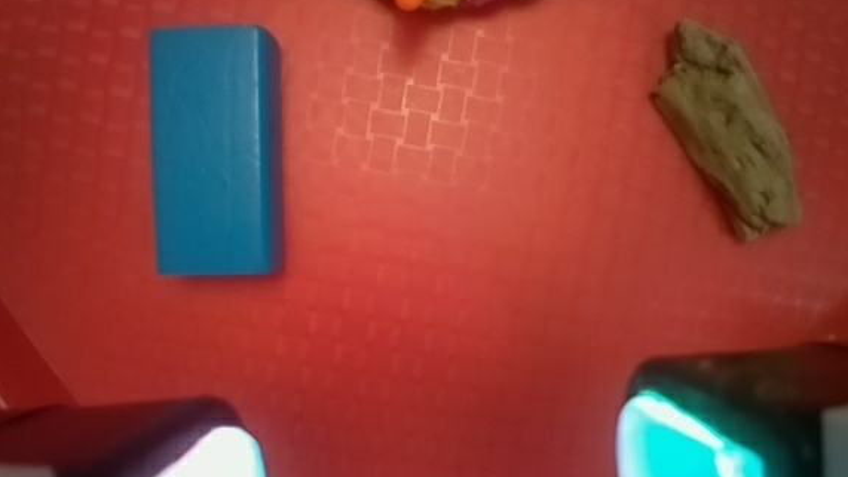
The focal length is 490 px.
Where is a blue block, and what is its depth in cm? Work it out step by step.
Pixel: (216, 73)
Edge pixels: (214, 27), (217, 274)
Apparent size = sqrt((217 - 214)^2 + (274 - 27)^2) = 247 px
Physical size ≈ 5.9 cm
Depth = focal length * physical size / apparent size = 490 * 5.9 / 247 = 11.7 cm
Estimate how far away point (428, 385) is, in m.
0.143
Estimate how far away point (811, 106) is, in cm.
14.3
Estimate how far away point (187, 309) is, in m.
0.134
